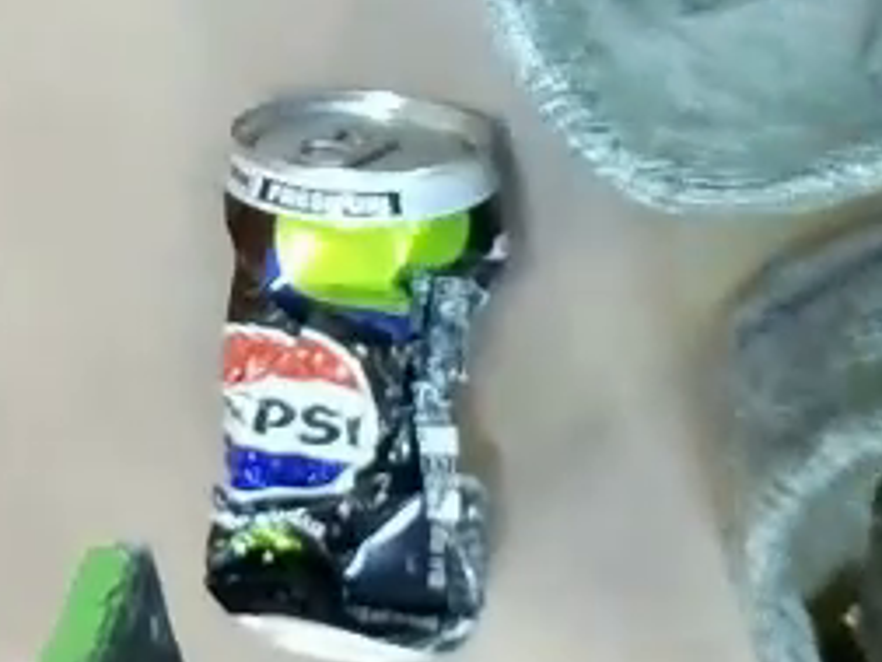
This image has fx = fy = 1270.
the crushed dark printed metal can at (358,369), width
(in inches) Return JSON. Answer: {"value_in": 2.1}
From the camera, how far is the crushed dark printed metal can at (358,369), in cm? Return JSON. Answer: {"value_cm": 26.2}
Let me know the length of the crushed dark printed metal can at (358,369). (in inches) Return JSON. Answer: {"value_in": 5.0}
